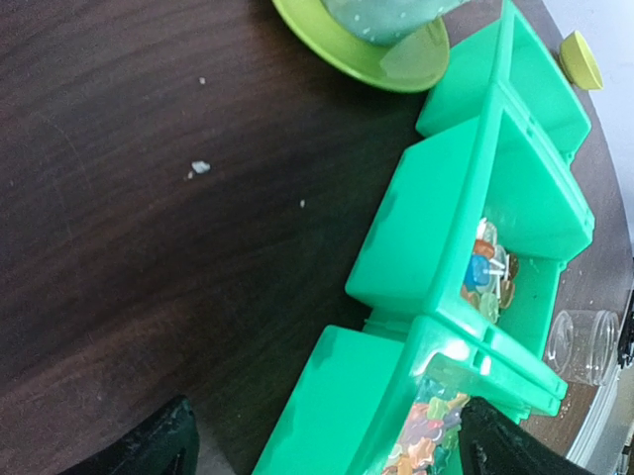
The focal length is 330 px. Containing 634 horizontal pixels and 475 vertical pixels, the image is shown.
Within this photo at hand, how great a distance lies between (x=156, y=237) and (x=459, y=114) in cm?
17.8

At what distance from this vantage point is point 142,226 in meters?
0.134

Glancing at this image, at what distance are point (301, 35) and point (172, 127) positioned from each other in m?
0.086

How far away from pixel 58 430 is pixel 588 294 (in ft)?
1.827

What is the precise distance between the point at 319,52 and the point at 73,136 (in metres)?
0.134

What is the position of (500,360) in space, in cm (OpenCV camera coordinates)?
(7.3, 4.7, 12.1)

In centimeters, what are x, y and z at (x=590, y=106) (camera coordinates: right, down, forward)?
(52.8, -28.1, 47.8)

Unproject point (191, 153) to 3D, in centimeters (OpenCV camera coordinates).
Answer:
(-6.3, -4.5, 14.6)

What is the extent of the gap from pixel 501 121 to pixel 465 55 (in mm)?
89

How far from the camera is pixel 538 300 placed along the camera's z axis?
0.726 feet

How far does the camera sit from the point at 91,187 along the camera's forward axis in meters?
0.123

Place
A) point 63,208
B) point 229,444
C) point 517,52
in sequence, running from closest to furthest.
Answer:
point 63,208 < point 229,444 < point 517,52

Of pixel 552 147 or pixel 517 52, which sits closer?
pixel 552 147

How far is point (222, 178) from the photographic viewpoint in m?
0.153

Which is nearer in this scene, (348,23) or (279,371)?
(279,371)

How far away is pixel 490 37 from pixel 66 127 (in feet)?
0.845

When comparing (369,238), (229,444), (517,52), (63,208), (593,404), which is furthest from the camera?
(593,404)

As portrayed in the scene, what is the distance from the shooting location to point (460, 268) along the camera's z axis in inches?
4.28

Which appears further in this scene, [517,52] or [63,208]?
[517,52]

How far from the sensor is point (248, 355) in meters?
0.152

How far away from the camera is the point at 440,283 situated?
0.105 meters

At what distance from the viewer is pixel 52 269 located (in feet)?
0.368

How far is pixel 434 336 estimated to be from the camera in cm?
10.3
